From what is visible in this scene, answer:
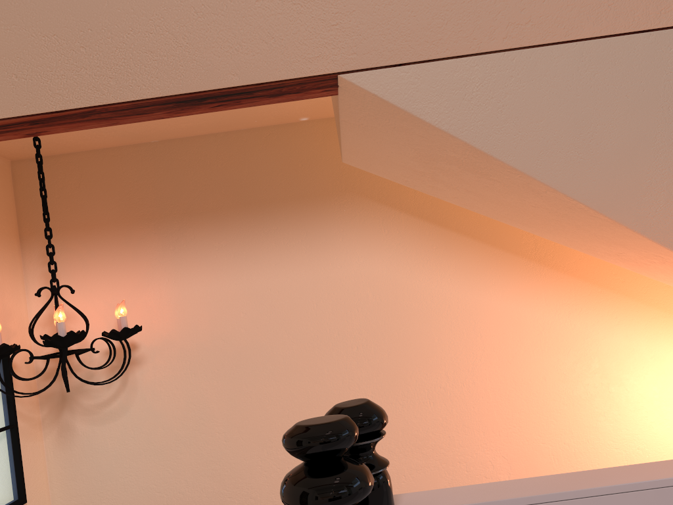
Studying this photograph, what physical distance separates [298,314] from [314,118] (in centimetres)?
90

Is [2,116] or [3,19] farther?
[2,116]

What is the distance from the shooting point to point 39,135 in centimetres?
145

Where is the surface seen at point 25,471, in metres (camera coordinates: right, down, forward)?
(-1.31, 0.83, 2.46)

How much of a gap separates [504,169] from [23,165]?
2244 millimetres

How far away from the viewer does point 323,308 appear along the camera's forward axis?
8.58 feet

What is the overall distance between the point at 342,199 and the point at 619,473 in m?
1.78

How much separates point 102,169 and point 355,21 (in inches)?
72.6

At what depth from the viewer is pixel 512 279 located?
2602 mm

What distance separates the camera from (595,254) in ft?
6.60

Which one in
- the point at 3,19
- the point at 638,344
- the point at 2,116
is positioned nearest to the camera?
the point at 3,19

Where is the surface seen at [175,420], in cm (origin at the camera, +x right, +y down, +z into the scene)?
(-72, 65, 261)

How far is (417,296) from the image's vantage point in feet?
8.56

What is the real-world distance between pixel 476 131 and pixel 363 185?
4.14ft

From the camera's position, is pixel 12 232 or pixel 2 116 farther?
pixel 12 232

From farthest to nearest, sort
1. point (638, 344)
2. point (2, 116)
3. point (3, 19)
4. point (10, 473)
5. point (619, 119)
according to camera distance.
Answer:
point (638, 344)
point (10, 473)
point (619, 119)
point (2, 116)
point (3, 19)

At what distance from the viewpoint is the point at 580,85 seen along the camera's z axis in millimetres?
1369

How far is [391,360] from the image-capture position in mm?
2596

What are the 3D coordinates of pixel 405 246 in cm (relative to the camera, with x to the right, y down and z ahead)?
(31, -13, 262)

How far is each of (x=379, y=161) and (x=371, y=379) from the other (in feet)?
3.57

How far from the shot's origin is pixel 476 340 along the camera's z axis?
259cm

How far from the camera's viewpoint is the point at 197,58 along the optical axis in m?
1.25

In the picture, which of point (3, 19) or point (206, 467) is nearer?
point (3, 19)
